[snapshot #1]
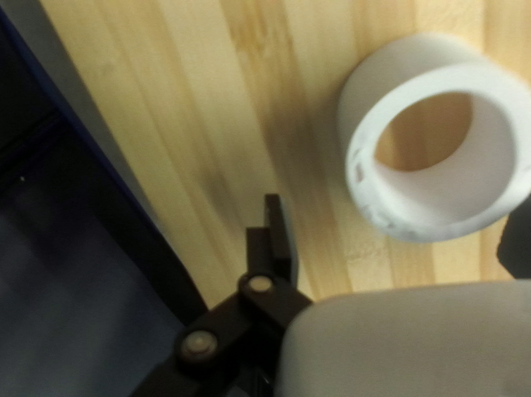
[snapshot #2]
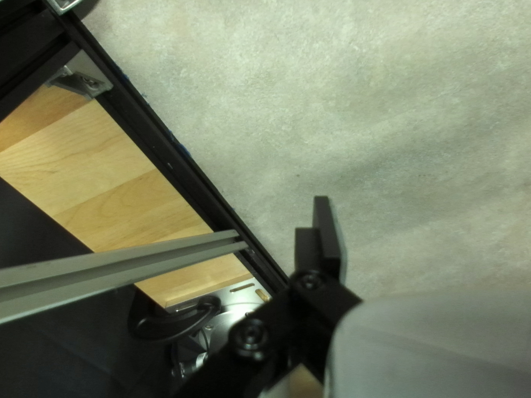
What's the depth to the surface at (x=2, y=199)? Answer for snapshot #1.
About 0.352 metres.
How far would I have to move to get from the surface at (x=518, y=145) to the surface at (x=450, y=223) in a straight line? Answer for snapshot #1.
That's roughly 0.033 metres.
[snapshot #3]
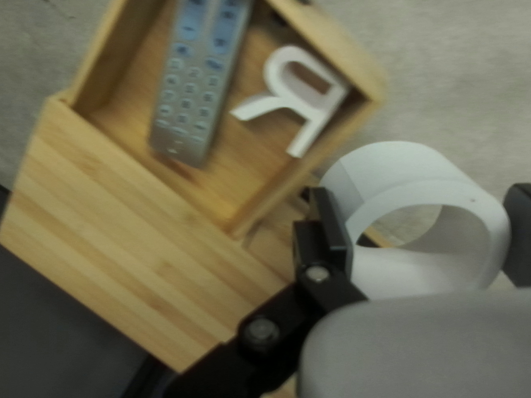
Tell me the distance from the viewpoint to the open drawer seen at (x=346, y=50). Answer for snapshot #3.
0.258 metres, roughly.
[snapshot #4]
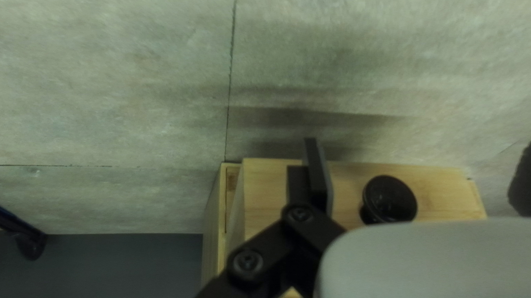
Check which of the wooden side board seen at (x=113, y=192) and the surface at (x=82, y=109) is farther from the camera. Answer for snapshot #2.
The wooden side board seen at (x=113, y=192) is deeper.
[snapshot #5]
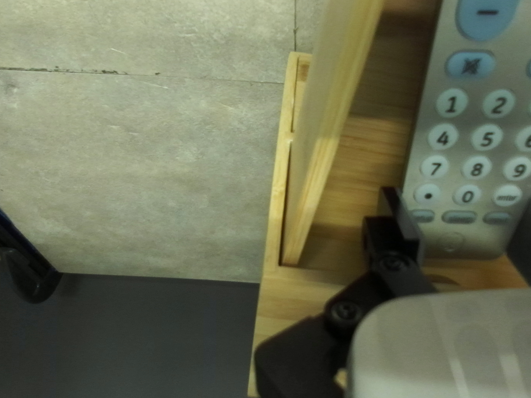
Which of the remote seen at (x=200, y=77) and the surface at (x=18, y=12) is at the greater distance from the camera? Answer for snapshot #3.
The more distant is the surface at (x=18, y=12).
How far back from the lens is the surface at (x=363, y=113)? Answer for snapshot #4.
I'd say 0.309 metres.
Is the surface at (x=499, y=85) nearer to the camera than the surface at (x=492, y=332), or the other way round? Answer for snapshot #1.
The surface at (x=492, y=332) is the nearer one.
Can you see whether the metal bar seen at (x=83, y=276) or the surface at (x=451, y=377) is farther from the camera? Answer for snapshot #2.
The metal bar seen at (x=83, y=276), it's more distant.
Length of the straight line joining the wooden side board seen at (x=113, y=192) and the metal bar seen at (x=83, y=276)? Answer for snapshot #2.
Somewhere around 0.175 metres.
